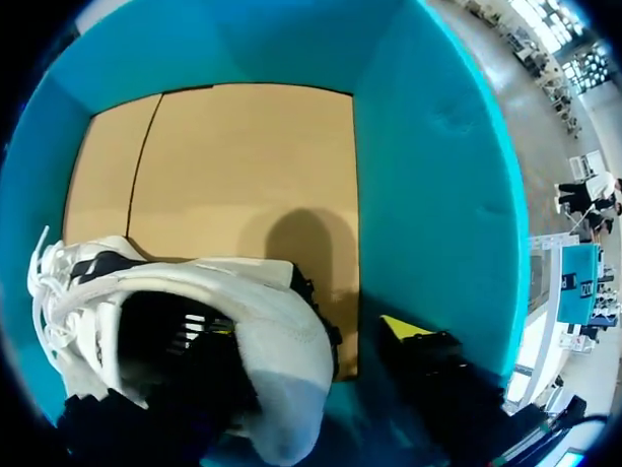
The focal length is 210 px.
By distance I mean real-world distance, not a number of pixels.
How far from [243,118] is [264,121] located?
20mm

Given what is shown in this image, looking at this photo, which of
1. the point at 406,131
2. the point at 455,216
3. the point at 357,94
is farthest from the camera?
the point at 357,94

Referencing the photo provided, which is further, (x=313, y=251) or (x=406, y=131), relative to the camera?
(x=313, y=251)

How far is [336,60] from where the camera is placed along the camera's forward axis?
0.467ft

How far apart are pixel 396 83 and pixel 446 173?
0.077 meters

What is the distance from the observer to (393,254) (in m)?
0.119

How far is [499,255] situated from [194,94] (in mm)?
260

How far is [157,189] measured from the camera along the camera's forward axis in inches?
5.84

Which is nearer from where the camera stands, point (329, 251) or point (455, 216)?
point (455, 216)

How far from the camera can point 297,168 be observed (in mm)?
168

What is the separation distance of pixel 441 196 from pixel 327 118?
140 millimetres

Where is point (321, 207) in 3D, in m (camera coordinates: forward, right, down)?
(0.167, 0.008, -0.020)

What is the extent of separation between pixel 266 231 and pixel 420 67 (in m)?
0.150

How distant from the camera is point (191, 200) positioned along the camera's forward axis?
0.153 meters

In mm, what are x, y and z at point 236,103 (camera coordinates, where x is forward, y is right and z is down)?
(166, -72, -123)

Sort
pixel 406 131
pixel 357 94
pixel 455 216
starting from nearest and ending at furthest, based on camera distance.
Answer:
pixel 455 216, pixel 406 131, pixel 357 94

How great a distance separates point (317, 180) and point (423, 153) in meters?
0.094

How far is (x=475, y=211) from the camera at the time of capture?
0.059 m

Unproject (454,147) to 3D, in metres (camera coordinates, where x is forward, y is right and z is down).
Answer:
(0.068, 0.057, -0.036)

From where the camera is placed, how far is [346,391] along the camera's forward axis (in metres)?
0.140

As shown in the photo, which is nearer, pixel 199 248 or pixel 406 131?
pixel 406 131

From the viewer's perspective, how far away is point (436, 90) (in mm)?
70

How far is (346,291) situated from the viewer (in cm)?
16.2
